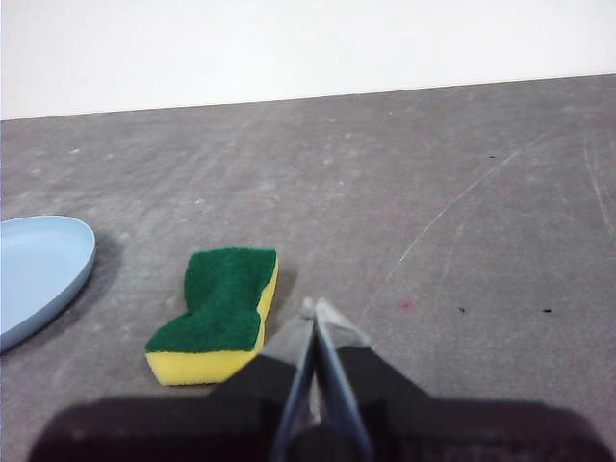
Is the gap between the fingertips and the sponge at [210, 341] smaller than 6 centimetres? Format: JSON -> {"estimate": false}
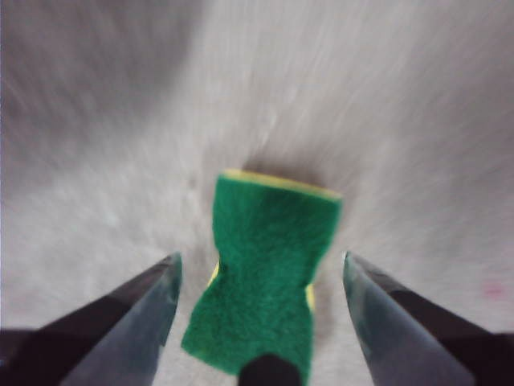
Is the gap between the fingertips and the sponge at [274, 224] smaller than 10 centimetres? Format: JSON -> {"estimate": true}
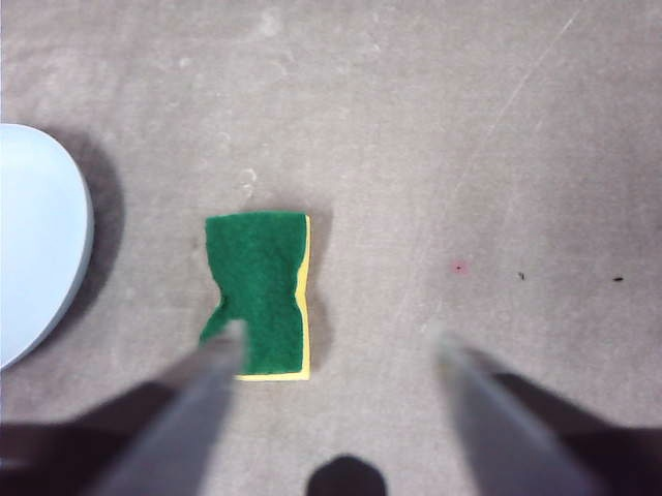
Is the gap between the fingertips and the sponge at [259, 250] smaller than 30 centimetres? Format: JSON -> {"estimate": true}
